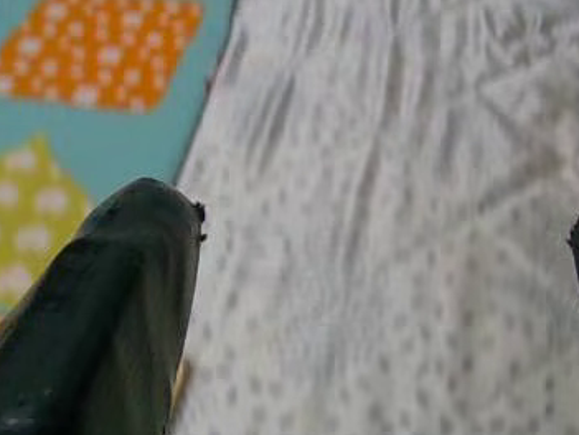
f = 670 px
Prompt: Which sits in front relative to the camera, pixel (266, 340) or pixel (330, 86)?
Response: pixel (266, 340)

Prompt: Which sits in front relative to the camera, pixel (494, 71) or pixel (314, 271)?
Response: pixel (314, 271)

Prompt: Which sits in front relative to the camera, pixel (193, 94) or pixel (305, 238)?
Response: pixel (305, 238)

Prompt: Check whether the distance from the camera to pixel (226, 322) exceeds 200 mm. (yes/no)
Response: yes

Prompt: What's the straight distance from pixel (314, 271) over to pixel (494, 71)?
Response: roughly 233 mm

